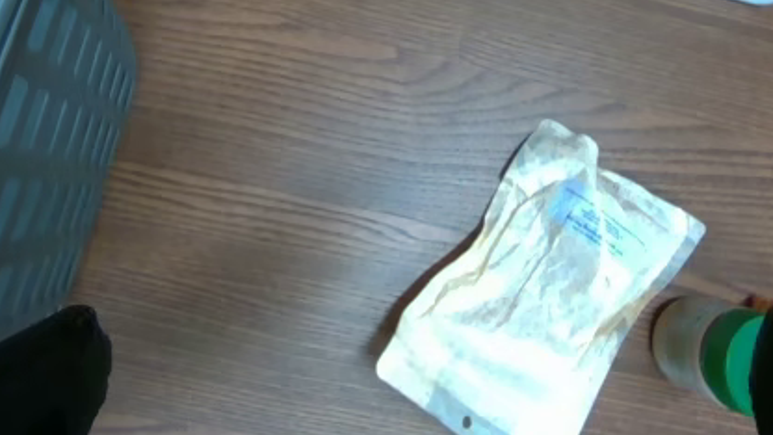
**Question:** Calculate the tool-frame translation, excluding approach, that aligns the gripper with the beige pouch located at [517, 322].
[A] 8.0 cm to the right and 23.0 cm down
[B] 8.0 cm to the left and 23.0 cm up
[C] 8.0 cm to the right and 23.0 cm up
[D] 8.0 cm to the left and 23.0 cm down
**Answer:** [A] 8.0 cm to the right and 23.0 cm down

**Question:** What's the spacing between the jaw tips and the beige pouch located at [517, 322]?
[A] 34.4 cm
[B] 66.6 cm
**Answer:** [A] 34.4 cm

